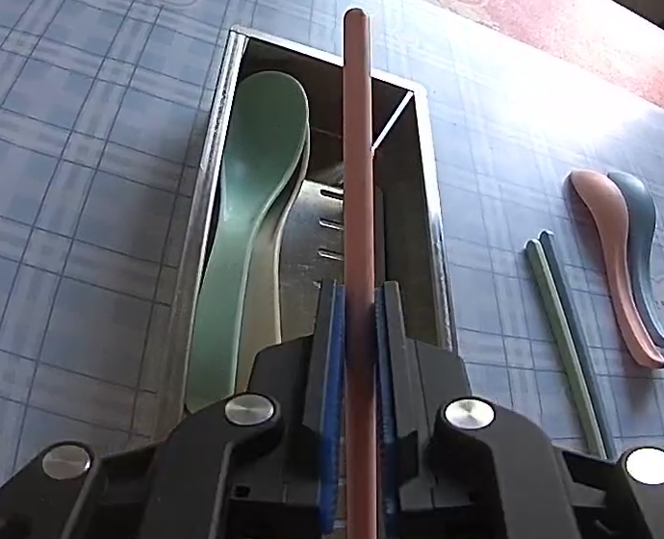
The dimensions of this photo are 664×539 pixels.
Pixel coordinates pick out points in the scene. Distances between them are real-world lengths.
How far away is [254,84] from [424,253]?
0.103 metres

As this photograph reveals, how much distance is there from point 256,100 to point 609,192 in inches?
8.64

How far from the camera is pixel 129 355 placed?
0.194 m

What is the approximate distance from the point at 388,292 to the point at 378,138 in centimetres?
18.0

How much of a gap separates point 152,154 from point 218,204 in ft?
0.145

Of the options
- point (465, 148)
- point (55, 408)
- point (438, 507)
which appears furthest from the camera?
point (465, 148)

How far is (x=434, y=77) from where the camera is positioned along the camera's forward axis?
0.350 meters

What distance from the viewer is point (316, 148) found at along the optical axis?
10.89 inches

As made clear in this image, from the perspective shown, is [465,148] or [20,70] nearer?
[20,70]

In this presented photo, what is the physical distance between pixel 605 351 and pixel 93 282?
244mm

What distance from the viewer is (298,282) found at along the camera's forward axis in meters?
0.237

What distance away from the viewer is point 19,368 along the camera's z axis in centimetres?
17.5

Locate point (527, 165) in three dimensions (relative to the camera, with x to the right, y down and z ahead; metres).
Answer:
(0.119, -0.061, 0.342)

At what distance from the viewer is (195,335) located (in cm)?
18.9

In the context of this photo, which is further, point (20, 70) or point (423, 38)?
point (423, 38)

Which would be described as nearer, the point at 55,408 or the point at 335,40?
the point at 55,408

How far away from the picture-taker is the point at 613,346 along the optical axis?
0.289 metres

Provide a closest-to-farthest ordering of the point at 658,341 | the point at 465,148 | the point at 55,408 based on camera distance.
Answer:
1. the point at 55,408
2. the point at 658,341
3. the point at 465,148

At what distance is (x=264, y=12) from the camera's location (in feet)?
1.043

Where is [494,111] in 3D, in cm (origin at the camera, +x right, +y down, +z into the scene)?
(10.4, -9.9, 35.8)

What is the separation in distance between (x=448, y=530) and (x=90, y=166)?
0.200 metres

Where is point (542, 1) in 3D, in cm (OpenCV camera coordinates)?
(20.2, -24.9, 49.7)

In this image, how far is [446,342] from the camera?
0.201 meters
